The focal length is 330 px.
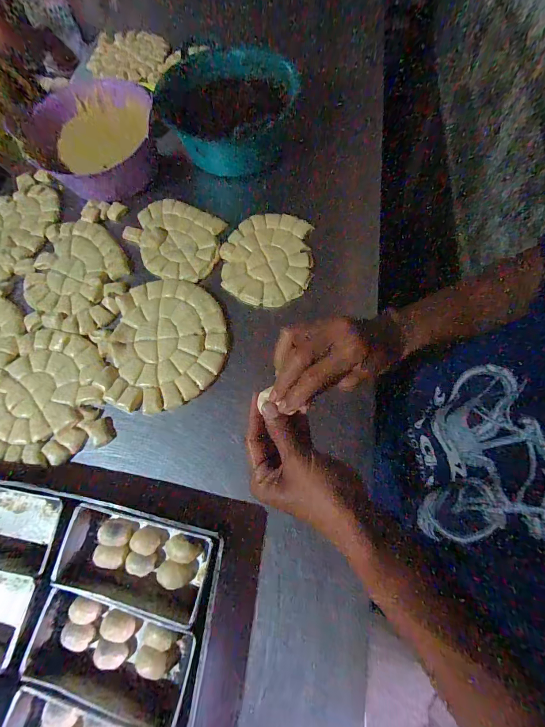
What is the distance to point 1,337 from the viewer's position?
58.4 centimetres

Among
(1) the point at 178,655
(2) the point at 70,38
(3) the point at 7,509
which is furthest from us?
(2) the point at 70,38

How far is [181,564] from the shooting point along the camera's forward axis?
0.47 meters

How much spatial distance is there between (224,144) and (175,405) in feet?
1.69

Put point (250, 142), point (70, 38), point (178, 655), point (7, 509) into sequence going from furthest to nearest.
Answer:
point (70, 38) > point (250, 142) > point (7, 509) > point (178, 655)

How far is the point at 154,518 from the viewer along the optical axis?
44.9 centimetres

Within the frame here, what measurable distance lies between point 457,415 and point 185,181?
0.69 m

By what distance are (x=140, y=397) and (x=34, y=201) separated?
527 mm

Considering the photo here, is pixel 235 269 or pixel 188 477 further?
pixel 235 269

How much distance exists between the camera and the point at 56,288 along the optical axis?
0.61 metres

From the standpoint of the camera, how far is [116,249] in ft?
2.10

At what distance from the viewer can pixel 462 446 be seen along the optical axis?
309 mm

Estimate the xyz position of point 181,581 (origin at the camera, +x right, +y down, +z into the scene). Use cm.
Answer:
(-12.5, 28.9, 45.7)

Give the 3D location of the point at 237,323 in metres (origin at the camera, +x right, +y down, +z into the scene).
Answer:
(-0.066, -0.075, 0.581)

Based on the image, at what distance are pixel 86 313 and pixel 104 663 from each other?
51.1 cm

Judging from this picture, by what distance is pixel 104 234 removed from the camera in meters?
0.66

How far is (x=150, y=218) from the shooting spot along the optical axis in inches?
25.72

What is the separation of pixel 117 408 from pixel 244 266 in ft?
1.10

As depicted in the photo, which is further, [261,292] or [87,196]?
[87,196]

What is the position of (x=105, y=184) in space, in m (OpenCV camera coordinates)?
(-0.359, -0.385, 0.664)

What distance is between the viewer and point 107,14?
2.518 ft

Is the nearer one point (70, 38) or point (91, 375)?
point (91, 375)

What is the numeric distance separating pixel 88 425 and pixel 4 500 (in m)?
0.16
